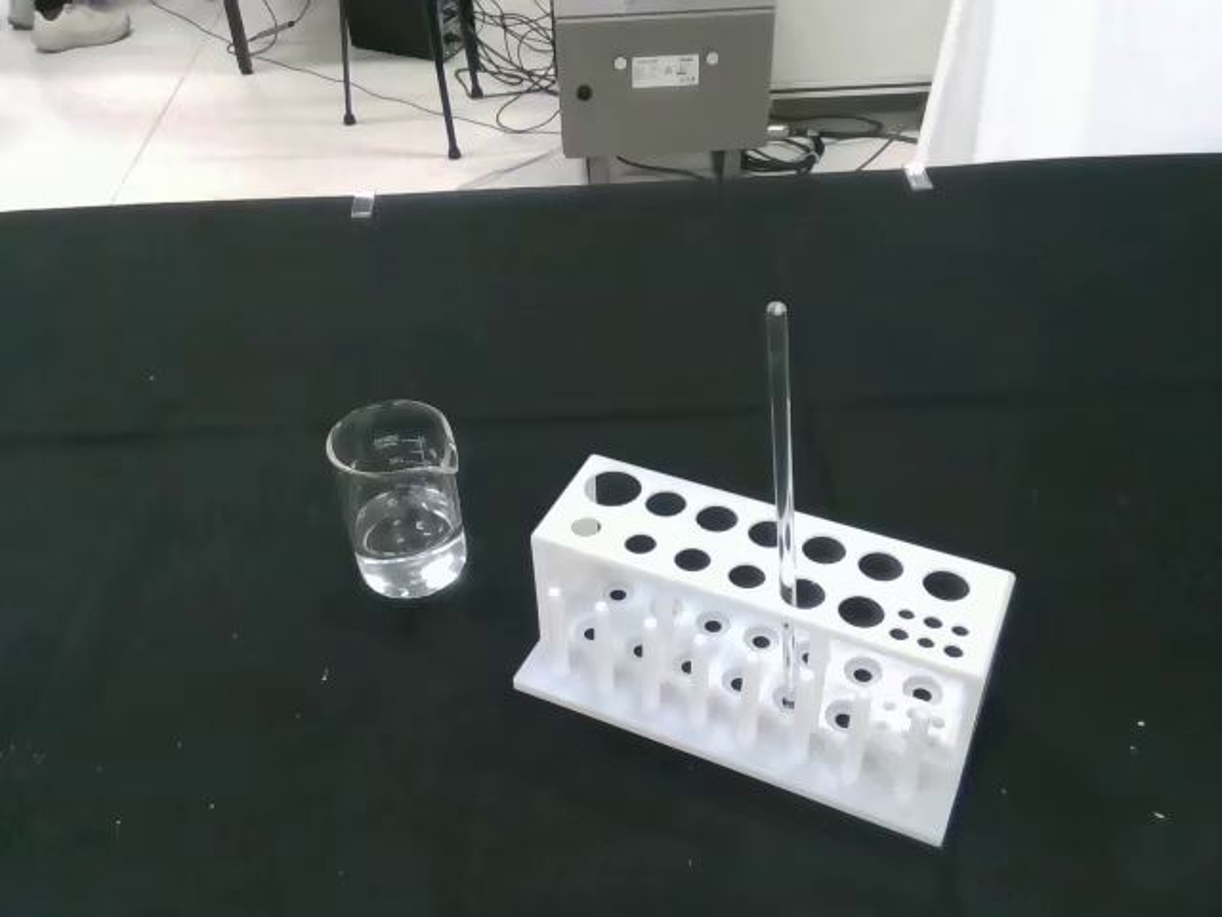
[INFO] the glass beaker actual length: 11.5 centimetres
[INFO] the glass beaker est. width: 6.3 centimetres
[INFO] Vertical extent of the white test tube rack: 9.2 centimetres
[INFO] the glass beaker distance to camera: 69.1 centimetres
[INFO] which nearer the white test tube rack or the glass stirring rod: the glass stirring rod
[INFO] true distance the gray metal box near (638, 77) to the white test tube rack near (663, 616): 210.0 centimetres
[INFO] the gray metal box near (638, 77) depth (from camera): 248.9 centimetres
